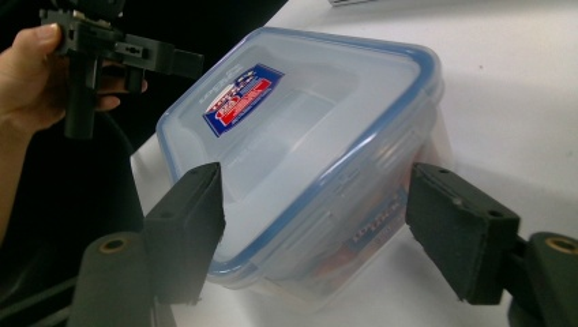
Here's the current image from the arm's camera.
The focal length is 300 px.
Work out how far the spot at [68, 38] is from the camera's viewpoint. [mm] Roughly is fine.
=> 222 mm
Under 72 mm from the camera, the box located at [300, 143]? (yes/no)
=> no
Farther one, the spot at [322, 247] or the spot at [541, 244]?
=> the spot at [322, 247]
From the camera, how far is the spot at [436, 256] (mm)? Roughly is fine.
=> 85 mm
How much greater is the camera distance to the spot at [483, 26] than to the spot at [439, 244] (mm)? Roughly is fine.
=> 115 mm
depth from camera for the spot at [151, 206]
[mm] Roughly is fine.
=> 321 mm
